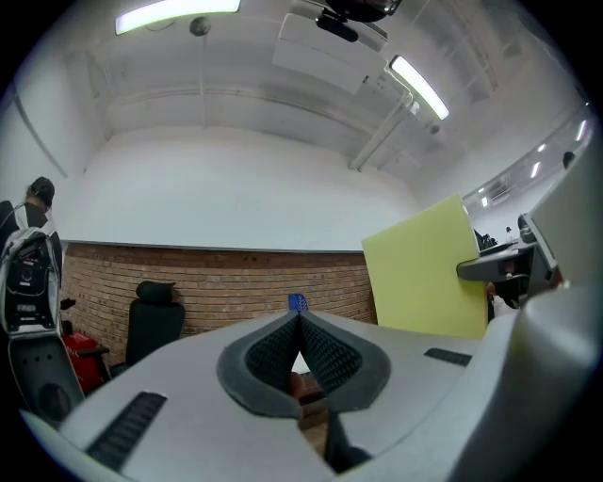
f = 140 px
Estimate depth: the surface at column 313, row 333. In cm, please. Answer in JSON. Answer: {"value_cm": 8.6}
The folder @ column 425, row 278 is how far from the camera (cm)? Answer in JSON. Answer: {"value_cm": 19.3}
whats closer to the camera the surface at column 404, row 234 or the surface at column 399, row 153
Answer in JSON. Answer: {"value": "surface at column 404, row 234"}
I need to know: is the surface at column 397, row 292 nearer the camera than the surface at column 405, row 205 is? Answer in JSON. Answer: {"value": true}
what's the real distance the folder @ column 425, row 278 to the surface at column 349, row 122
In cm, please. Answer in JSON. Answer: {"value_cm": 228.0}
